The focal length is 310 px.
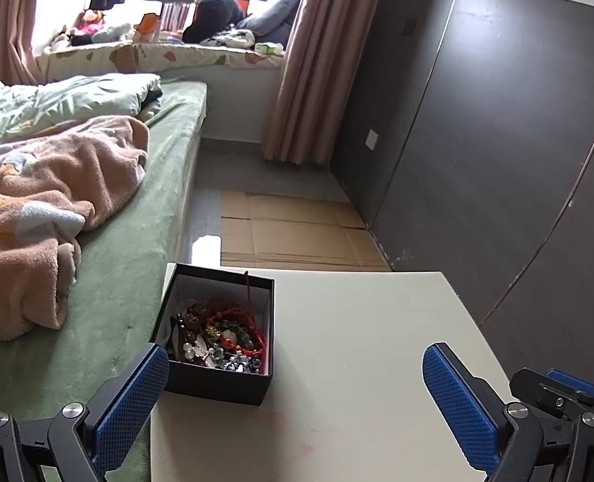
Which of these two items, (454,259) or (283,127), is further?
(283,127)

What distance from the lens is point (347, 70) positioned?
1474 millimetres

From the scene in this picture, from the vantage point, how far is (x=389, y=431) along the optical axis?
0.827 ft

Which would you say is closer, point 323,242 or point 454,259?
point 454,259

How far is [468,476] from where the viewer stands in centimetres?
20.9

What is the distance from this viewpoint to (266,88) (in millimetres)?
1579

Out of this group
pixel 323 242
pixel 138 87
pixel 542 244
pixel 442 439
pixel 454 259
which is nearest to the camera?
pixel 442 439

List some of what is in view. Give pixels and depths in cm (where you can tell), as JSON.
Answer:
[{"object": "dark wardrobe", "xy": [514, 133], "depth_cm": 65.1}, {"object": "pale green quilt", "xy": [32, 104]}, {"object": "small black box", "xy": [218, 333], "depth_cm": 27.2}, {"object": "rumpled peach blanket", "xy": [3, 228]}, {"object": "bed", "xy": [134, 258], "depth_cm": 35.9}, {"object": "white table", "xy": [340, 406], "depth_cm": 26.9}]

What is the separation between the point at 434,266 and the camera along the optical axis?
3.190ft

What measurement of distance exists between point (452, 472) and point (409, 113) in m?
1.234

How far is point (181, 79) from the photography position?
1365 millimetres

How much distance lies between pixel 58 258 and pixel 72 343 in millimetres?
94

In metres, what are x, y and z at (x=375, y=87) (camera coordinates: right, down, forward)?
(0.401, -0.791, 1.393)

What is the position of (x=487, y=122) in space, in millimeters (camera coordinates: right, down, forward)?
(576, -367, 746)

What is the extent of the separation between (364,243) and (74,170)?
3.803ft

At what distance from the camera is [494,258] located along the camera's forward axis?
0.725 meters

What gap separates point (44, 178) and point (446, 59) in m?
1.231

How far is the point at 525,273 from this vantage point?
61.5 cm
